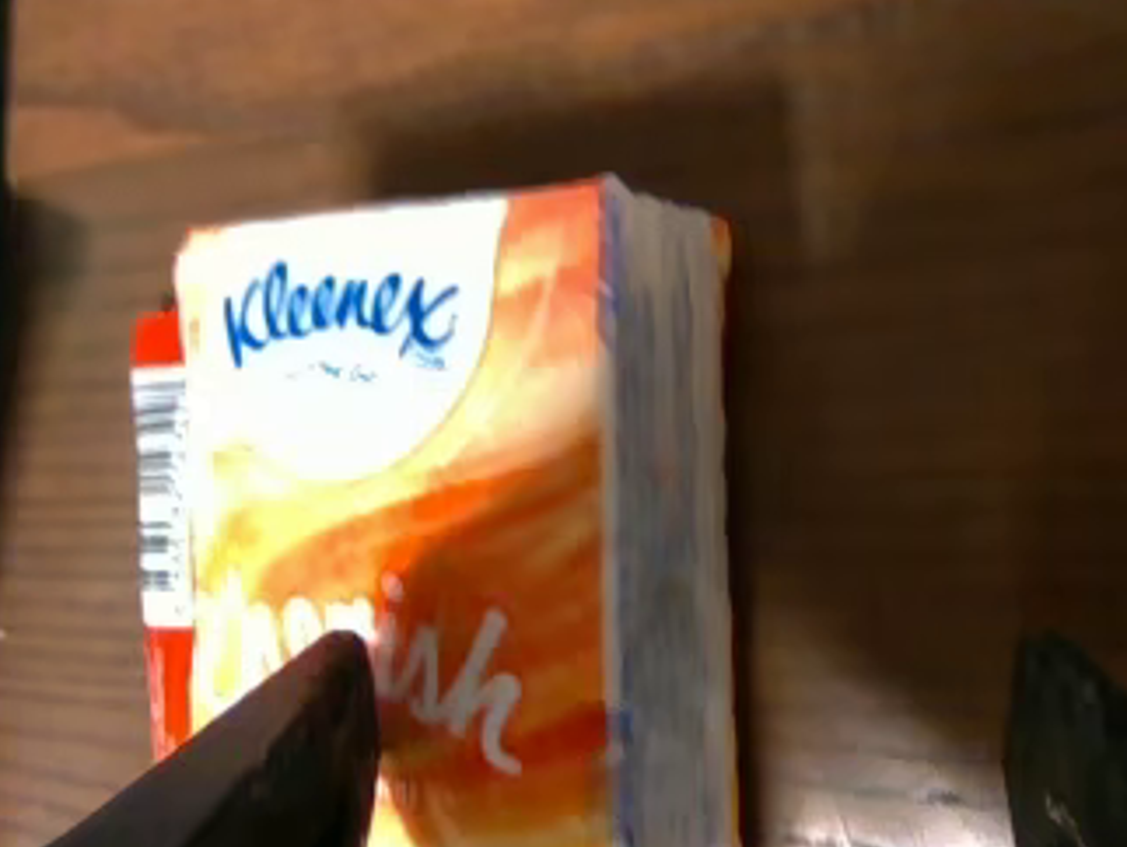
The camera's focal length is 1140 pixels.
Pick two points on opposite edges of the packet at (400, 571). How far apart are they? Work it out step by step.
Physical span ≈ 5.0 cm
Edges: (193, 576), (721, 565)
Apparent span = √((721 - 193)² + (576 - 565)²) = 528 px
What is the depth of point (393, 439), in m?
0.10
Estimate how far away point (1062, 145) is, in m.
0.10
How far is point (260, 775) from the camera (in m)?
0.08
